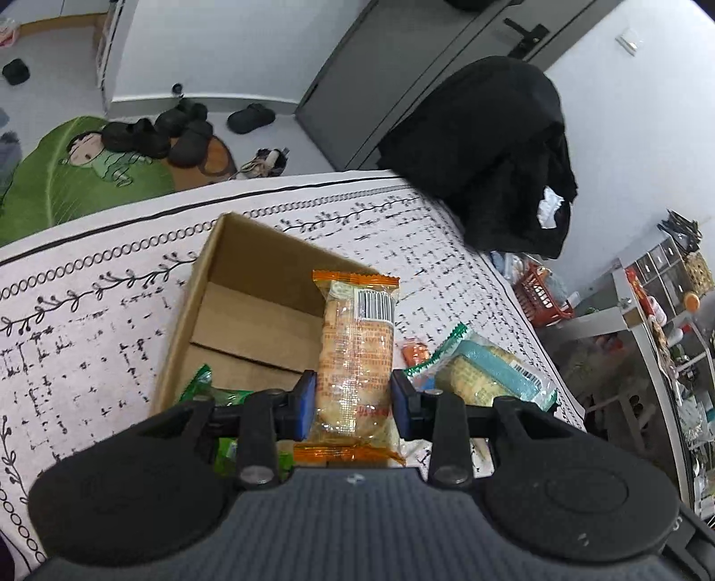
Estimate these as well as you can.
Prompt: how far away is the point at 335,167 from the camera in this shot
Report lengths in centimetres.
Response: 135.7

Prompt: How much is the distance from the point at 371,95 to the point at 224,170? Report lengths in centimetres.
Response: 64.7

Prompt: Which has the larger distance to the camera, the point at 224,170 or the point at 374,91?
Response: point at 374,91

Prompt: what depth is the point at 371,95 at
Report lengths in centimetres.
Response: 114.4

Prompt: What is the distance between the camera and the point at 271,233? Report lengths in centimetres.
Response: 25.6

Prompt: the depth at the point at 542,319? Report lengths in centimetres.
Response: 60.7

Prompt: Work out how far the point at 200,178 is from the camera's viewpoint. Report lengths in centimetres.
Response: 90.7

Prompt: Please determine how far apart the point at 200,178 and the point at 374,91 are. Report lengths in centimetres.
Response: 74.6

